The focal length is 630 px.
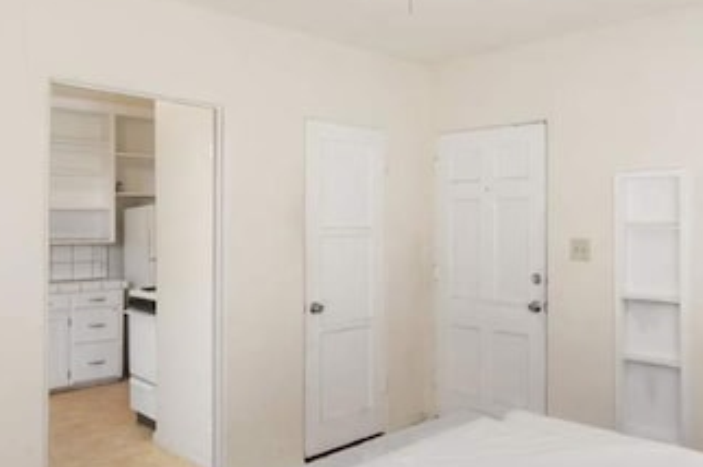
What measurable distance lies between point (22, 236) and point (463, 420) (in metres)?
1.93

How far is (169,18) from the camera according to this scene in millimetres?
3235

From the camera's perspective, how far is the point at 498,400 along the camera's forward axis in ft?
12.6

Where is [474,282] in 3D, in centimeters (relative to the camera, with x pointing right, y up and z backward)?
(81, -31, -398)

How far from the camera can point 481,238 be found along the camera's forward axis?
393cm

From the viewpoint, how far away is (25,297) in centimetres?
289

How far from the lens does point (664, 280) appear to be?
304cm

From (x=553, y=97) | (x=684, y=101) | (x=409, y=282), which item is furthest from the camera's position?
(x=409, y=282)

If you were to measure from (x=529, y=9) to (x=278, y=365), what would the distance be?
2316mm

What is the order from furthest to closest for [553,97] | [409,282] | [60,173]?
1. [60,173]
2. [409,282]
3. [553,97]

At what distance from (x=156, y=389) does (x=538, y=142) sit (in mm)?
2777

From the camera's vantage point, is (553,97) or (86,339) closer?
(553,97)

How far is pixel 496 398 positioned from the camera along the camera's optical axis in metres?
3.84

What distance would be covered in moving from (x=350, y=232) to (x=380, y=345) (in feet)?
2.46

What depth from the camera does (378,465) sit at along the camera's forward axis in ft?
6.24

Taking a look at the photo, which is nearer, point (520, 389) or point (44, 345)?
point (44, 345)

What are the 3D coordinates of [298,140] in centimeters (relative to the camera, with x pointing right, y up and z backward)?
(-27, 53, -368)

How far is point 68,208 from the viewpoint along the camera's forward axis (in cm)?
552

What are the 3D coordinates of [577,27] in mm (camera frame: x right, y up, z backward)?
(1242, 1132, -3269)

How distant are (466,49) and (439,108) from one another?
506 millimetres

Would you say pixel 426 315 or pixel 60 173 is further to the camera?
pixel 60 173

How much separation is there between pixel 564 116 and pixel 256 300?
1.98 metres

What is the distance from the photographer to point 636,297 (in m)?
3.10
